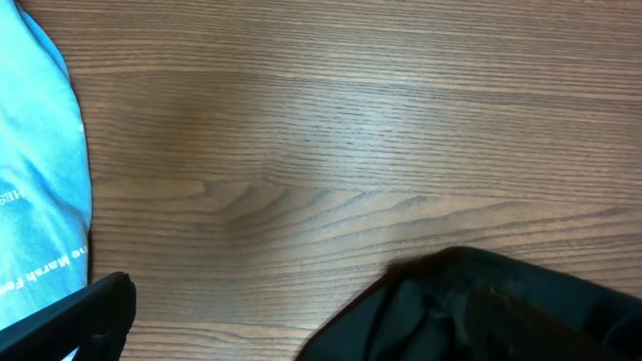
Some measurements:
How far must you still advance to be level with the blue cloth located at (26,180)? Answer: The blue cloth located at (26,180): 0.160 m.
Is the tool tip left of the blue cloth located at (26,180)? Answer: No
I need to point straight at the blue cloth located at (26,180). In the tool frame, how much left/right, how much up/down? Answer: Move 0.211 m left and 0.050 m down.
